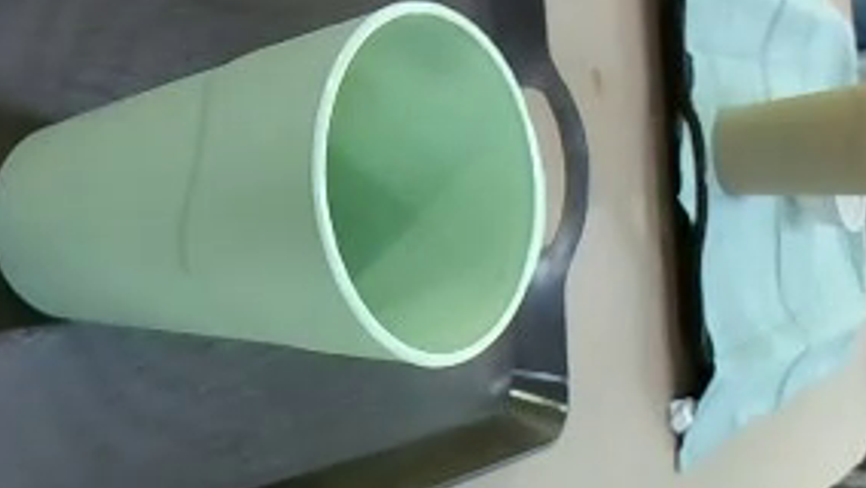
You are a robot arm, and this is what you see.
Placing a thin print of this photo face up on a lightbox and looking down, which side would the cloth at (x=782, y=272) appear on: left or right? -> right
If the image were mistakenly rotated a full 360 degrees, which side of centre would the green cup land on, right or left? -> left
